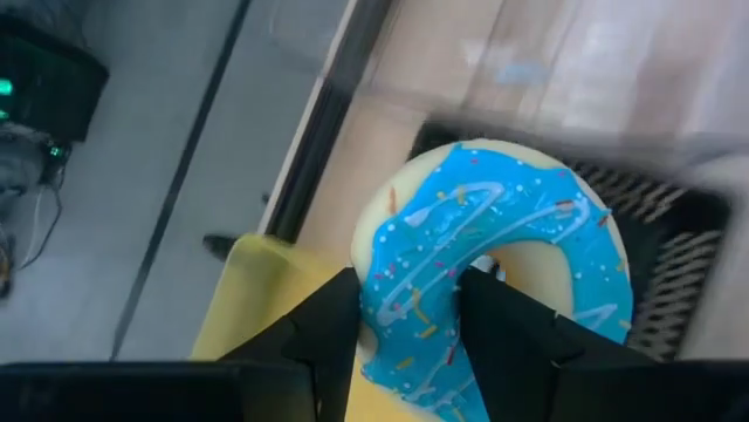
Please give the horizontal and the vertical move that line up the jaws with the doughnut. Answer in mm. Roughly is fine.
Correction is 16 millimeters right and 28 millimeters up.
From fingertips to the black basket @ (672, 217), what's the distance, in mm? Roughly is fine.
About 165 millimeters straight-line.
